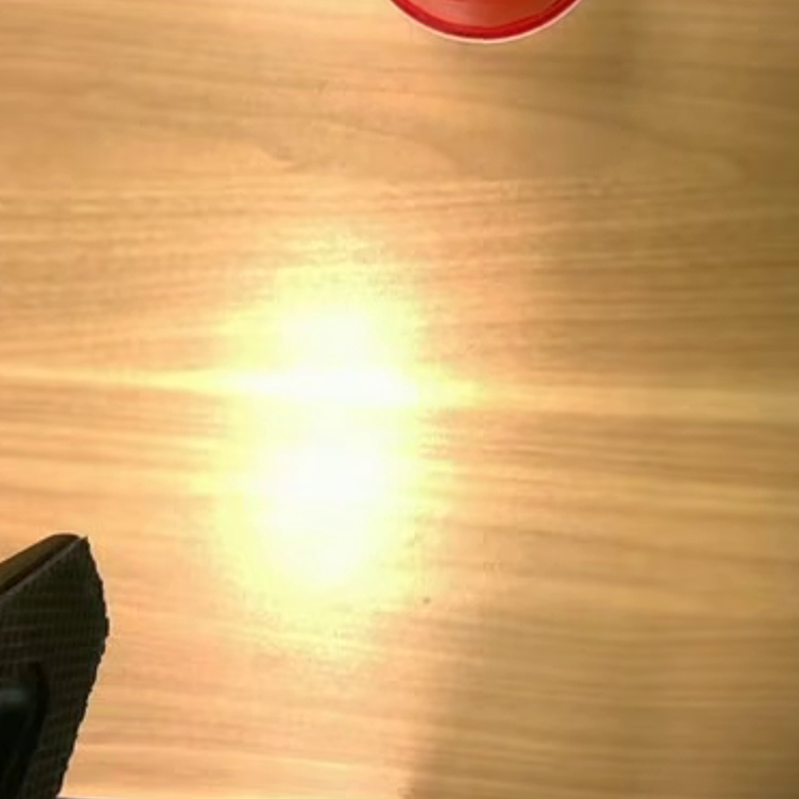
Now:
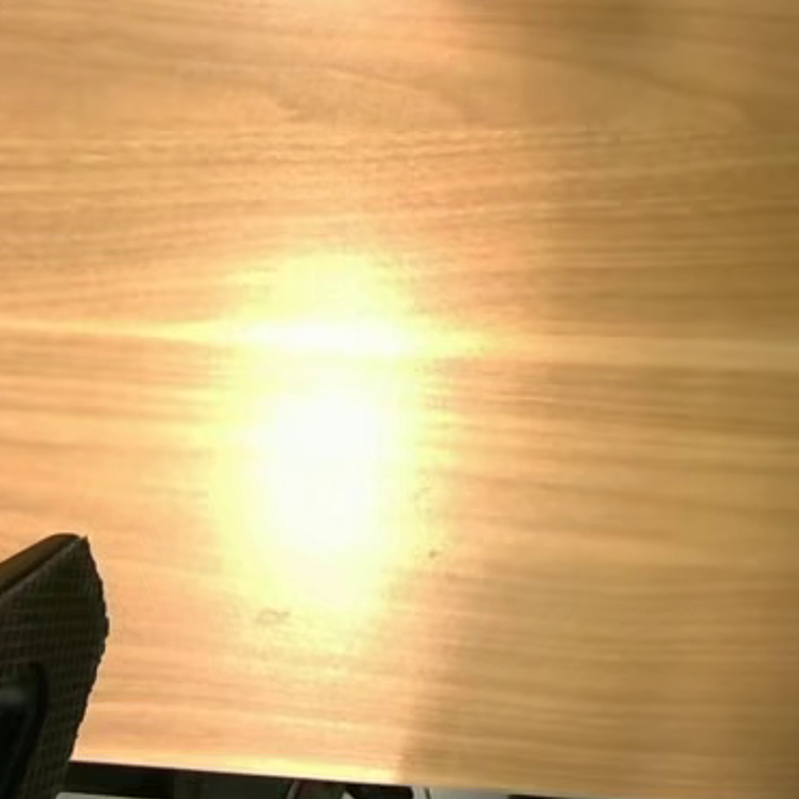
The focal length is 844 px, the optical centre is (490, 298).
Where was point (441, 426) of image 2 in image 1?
[434, 474]
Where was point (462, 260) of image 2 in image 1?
[456, 312]
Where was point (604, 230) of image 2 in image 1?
[597, 282]
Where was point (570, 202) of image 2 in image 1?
[563, 254]
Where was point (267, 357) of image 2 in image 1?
[262, 406]
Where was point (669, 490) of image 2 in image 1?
[661, 539]
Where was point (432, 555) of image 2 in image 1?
[426, 601]
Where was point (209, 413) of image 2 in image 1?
[205, 461]
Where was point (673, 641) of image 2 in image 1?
[665, 686]
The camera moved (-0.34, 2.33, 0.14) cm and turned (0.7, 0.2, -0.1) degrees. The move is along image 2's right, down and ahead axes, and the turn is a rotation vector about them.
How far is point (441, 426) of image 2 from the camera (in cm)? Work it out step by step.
Same point in image 1: (434, 474)
Lens distortion: small
Corrected for the turn = (434, 474) rotated by (-0.7, -0.2, 0.1) degrees = (431, 485)
Parallax in y = 485 - 426 = 59 px
Pixels from centre = 485 - 298 = 187 px
Depth = (focal length * move down - pixels from centre * move ahead) / parallax = (844 * 2.33 - 187 * 0.14) / 59 = (1966.52 - 26.18) / 59 = 1940.34 / 59 = 32.9 cm
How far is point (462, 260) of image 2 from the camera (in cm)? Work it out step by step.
Same point in image 1: (456, 312)
Lens distortion: small
Corrected for the turn = (456, 312) rotated by (-0.7, -0.2, 0.1) degrees = (453, 322)
Parallax in y = 322 - 260 = 62 px
Pixels from centre = 322 - 298 = 24 px
Depth = (focal length * move down - pixels from centre * move ahead) / parallax = (844 * 2.33 - 24 * 0.14) / 62 = (1966.52 - 3.36) / 62 = 1963.16 / 62 = 31.7 cm
